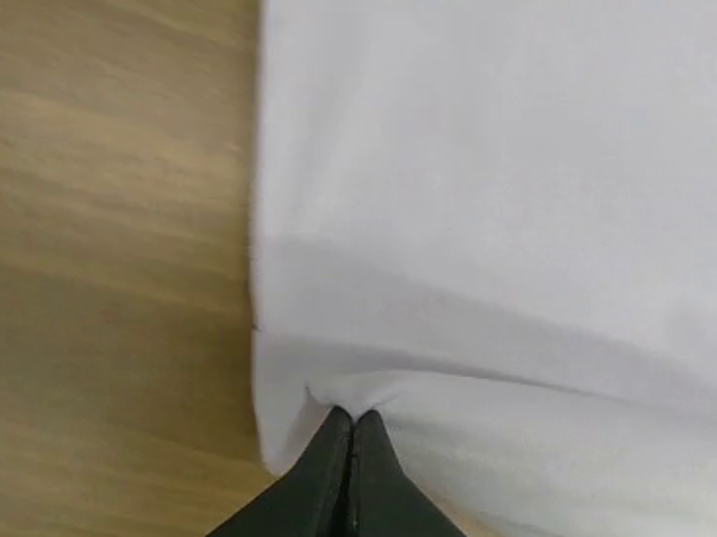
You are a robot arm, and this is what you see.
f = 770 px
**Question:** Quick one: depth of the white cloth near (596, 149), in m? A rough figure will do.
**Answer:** Close to 0.21 m.

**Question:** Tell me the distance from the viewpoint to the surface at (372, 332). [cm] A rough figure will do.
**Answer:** Its depth is about 21 cm.

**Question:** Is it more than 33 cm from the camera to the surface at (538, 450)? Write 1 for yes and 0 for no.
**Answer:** 0

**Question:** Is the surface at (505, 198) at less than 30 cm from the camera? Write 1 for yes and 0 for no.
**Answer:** 1

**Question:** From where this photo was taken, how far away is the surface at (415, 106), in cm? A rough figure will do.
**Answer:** The surface at (415, 106) sits about 21 cm away.

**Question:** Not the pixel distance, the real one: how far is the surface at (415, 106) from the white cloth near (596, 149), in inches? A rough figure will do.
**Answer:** roughly 2 in

